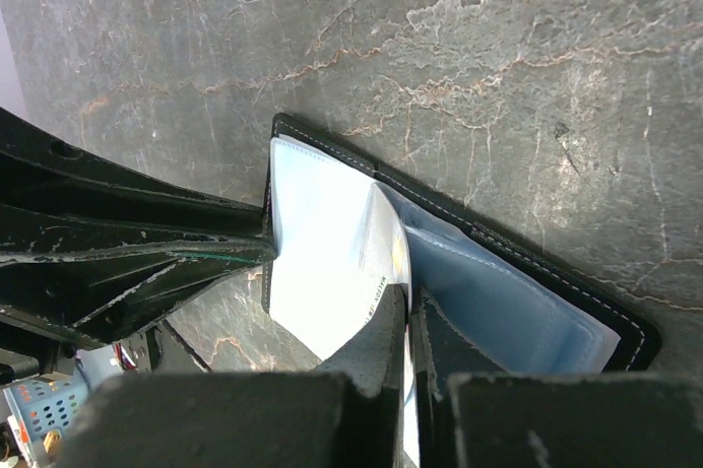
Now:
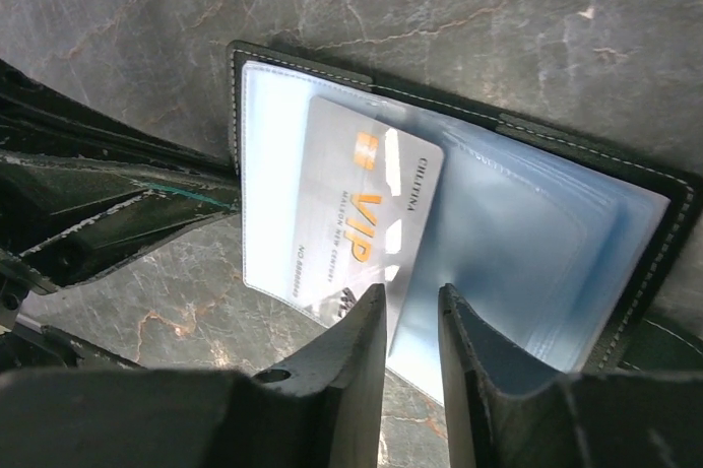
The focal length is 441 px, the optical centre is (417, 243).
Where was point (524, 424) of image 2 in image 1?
on the gripper
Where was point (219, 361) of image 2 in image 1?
hidden
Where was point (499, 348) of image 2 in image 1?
on the gripper
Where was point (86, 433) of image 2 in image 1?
on the gripper
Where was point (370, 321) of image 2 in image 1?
on the gripper
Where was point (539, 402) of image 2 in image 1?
on the gripper
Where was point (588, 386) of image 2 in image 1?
on the gripper
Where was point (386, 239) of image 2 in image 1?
hidden
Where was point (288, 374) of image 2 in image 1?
on the gripper
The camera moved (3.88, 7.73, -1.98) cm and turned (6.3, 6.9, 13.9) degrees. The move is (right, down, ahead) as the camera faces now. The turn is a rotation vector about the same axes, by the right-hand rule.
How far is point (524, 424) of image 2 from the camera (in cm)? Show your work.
Match in image 1: it moves with the camera, so can't triangulate
Estimated depth ≈ 4.4 cm
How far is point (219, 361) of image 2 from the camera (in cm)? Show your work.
Match in image 1: hidden, so can't triangulate
Estimated depth ≈ 25.3 cm
